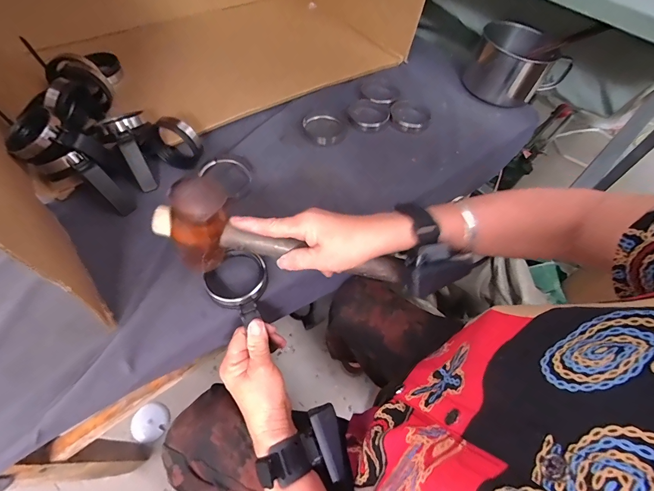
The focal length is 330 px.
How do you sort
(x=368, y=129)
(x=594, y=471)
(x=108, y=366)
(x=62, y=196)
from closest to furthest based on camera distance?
(x=594, y=471)
(x=108, y=366)
(x=62, y=196)
(x=368, y=129)

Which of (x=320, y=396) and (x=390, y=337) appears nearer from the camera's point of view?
(x=390, y=337)

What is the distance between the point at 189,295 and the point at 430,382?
281mm

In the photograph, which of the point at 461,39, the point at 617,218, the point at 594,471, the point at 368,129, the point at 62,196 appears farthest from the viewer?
the point at 461,39

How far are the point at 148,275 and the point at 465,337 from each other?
36.5cm

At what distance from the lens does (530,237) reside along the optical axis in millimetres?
325

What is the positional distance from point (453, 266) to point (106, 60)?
0.647 metres

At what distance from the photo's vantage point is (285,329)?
2.754 ft

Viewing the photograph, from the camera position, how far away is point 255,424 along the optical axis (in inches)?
12.95

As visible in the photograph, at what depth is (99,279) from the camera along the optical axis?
394mm

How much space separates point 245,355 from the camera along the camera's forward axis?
0.358 metres

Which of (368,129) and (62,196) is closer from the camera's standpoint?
(62,196)

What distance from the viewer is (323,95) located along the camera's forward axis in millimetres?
559

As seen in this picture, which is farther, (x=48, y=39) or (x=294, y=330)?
(x=294, y=330)

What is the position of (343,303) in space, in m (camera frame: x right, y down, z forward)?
(0.025, 0.085, 0.485)

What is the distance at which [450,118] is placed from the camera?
1.851ft

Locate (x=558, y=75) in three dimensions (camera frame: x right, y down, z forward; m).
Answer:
(0.435, -0.319, 0.617)

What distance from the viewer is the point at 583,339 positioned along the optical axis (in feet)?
0.711

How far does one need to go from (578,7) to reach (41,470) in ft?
3.175

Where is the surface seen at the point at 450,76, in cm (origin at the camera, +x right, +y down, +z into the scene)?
(24.1, -32.9, 64.1)

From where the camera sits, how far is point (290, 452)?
32.1 centimetres

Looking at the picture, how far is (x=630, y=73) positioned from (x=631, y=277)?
484 mm

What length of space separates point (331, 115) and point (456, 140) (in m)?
0.208
